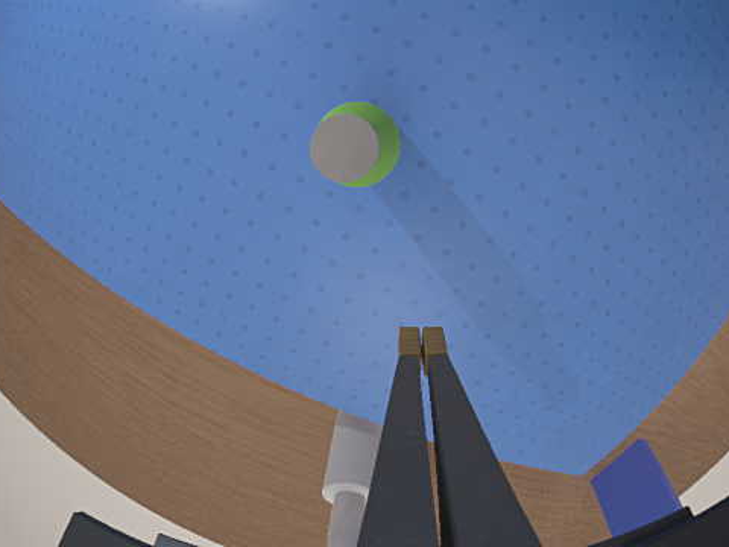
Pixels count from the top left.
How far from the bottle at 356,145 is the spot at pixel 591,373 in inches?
15.4 in

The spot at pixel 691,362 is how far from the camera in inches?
12.6 in

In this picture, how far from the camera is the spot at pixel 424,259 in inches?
11.9 in

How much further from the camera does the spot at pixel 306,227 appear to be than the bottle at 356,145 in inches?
6.5 in

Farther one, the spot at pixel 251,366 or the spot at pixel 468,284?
the spot at pixel 251,366

